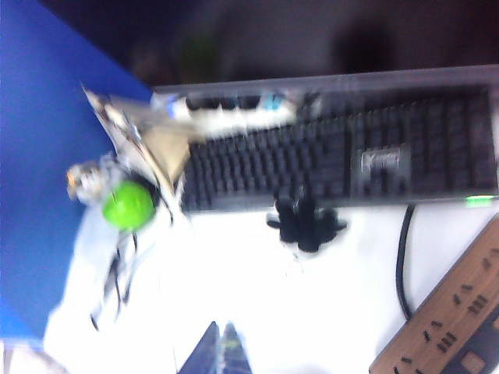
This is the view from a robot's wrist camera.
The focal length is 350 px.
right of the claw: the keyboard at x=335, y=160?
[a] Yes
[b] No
a
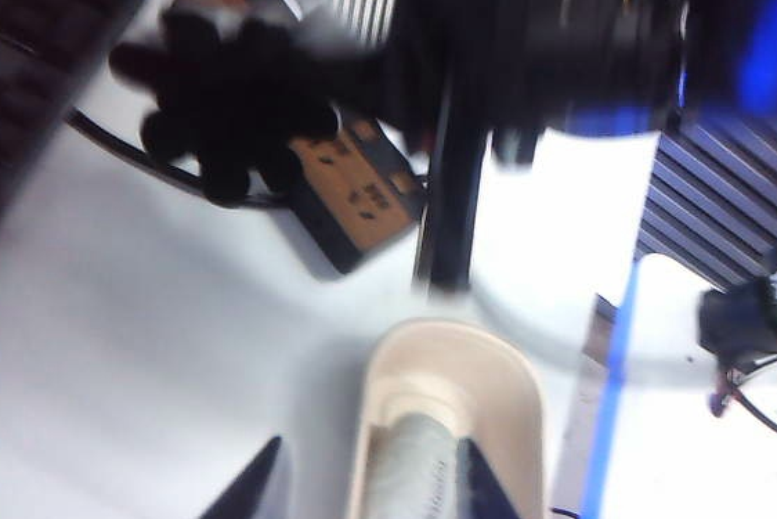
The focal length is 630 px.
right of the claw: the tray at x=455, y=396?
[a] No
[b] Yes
b
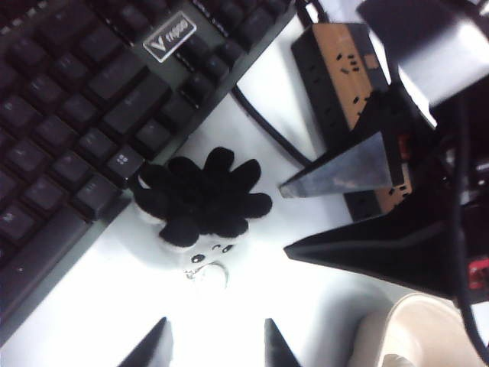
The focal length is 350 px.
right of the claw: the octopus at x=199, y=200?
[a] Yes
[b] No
b
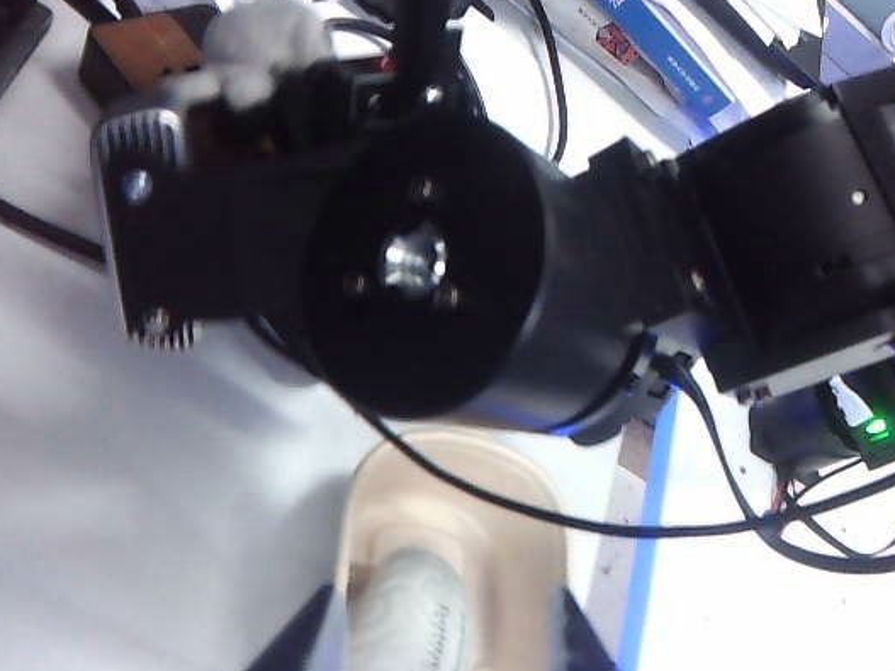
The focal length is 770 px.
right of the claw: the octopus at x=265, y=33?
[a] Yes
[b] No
b
